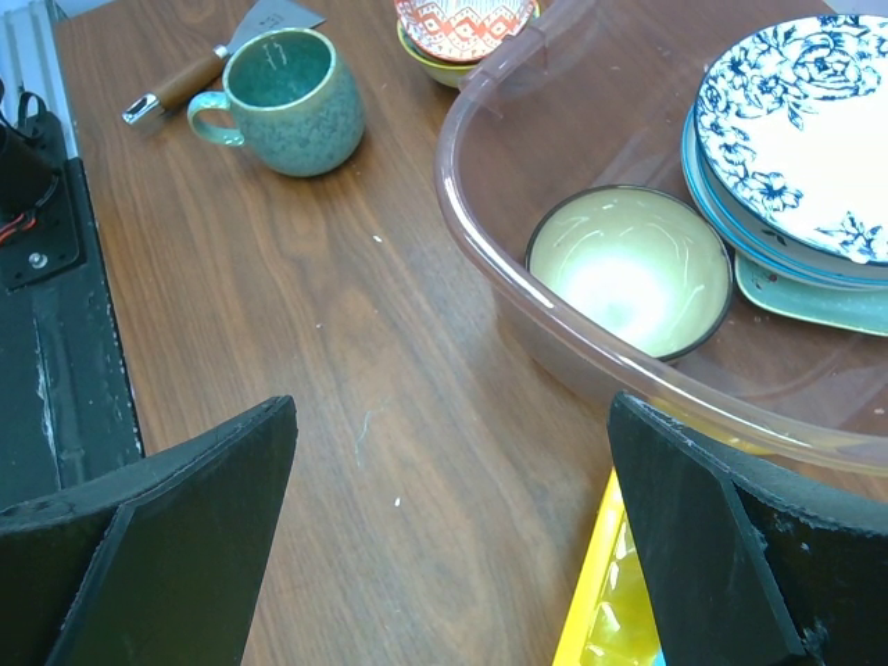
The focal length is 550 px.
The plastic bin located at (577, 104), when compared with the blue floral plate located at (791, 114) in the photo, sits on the left.
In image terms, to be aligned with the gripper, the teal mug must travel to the right.
